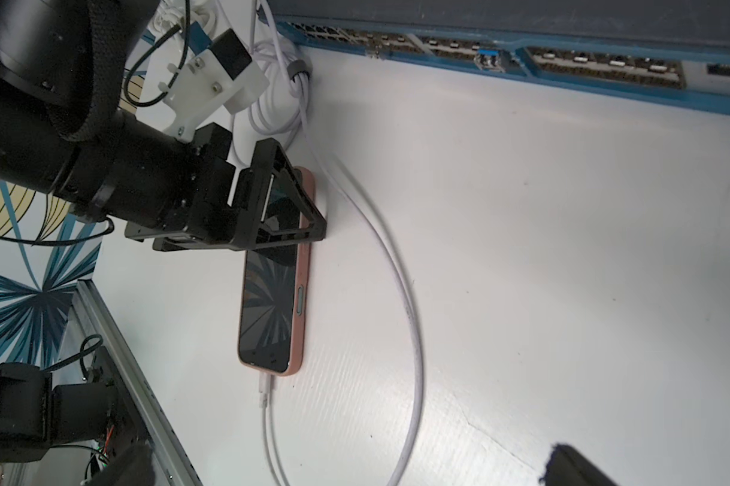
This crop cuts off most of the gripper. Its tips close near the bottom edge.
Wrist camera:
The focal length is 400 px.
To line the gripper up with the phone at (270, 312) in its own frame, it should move 62 mm to the left and 103 mm down.
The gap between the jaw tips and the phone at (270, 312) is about 229 mm.
